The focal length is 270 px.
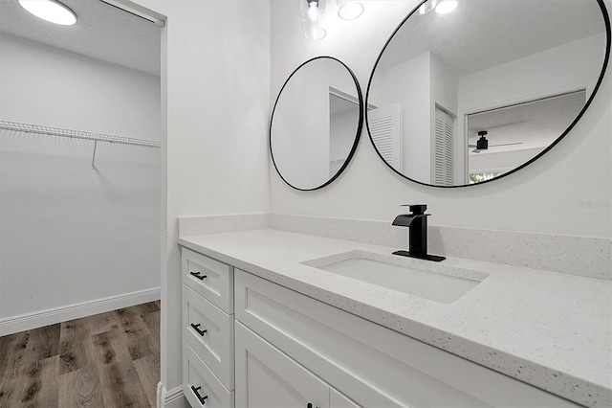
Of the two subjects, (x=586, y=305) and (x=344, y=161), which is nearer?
(x=586, y=305)

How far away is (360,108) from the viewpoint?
4.30 ft

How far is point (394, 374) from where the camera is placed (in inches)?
21.2

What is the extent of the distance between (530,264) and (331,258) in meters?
0.63

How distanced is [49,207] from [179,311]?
71.7 inches

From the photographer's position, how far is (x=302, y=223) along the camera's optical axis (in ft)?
5.19

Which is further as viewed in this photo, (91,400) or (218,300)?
(91,400)

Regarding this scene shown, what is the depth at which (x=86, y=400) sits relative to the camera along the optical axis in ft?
4.74

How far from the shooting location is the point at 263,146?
1811 mm

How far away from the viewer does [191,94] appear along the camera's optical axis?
58.5 inches

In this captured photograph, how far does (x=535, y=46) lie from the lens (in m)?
0.87

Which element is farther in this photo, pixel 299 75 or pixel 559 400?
pixel 299 75

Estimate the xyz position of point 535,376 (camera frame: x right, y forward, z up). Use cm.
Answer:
(31, 37, -23)

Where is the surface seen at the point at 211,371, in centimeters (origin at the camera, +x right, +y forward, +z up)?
(-39, 114, -69)

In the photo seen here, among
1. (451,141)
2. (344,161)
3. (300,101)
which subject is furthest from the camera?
(300,101)

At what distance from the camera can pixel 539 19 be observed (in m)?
0.86

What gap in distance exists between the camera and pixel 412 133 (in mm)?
1141

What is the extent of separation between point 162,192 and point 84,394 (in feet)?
3.87

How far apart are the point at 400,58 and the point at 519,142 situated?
0.58 metres

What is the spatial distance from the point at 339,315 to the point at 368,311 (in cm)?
9

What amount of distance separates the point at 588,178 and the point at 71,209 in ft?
10.9

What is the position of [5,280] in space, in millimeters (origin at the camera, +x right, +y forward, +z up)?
(-2354, 2143, -595)

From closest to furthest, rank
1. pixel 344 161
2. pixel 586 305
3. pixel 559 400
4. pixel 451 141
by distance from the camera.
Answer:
pixel 559 400, pixel 586 305, pixel 451 141, pixel 344 161
